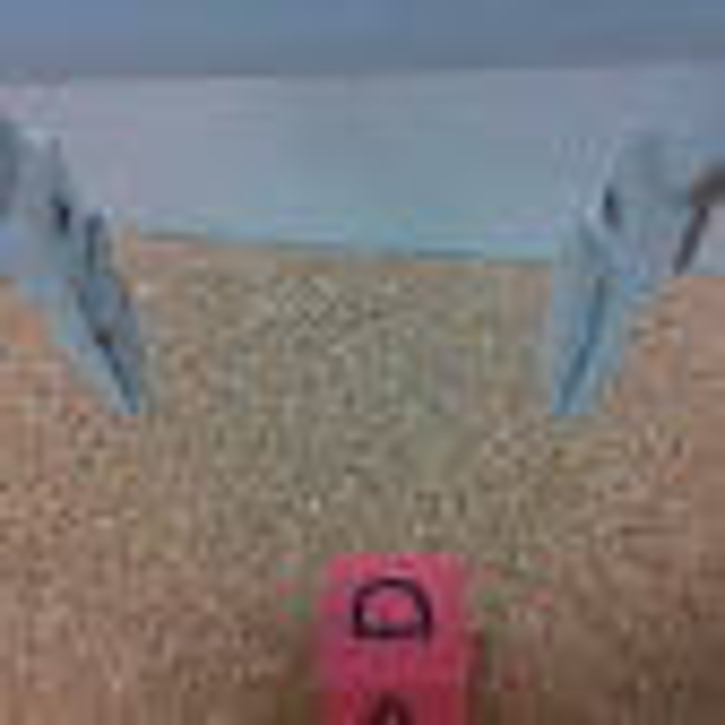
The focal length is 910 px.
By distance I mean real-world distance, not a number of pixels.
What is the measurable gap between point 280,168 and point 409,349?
0.309ft

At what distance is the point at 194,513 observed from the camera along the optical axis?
0.287 meters

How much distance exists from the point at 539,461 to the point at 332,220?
138 mm

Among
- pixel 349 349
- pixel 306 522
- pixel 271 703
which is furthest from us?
pixel 349 349

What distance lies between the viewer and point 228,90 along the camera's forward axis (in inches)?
14.06

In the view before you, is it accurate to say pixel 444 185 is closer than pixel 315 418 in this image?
No

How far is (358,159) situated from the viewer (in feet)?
1.183

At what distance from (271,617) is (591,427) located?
4.99 inches

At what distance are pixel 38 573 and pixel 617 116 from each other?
253 mm

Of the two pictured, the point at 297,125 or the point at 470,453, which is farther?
the point at 297,125

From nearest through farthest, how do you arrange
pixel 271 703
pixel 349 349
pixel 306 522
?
pixel 271 703
pixel 306 522
pixel 349 349

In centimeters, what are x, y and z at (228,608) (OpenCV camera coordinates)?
(-4.1, 7.1, 26.3)

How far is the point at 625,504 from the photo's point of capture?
28.9 centimetres

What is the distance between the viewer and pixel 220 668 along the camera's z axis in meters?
0.250

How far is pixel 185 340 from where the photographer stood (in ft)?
1.129

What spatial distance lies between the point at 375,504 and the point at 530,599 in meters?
0.056

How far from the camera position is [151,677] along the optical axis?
248 millimetres

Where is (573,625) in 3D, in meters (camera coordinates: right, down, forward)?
(0.057, 0.074, 0.259)

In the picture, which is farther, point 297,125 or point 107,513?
point 297,125

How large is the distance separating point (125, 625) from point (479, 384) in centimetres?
14.5

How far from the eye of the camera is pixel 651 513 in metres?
0.287

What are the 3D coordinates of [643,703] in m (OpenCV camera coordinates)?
(0.072, 0.090, 0.242)

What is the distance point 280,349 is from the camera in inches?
13.41
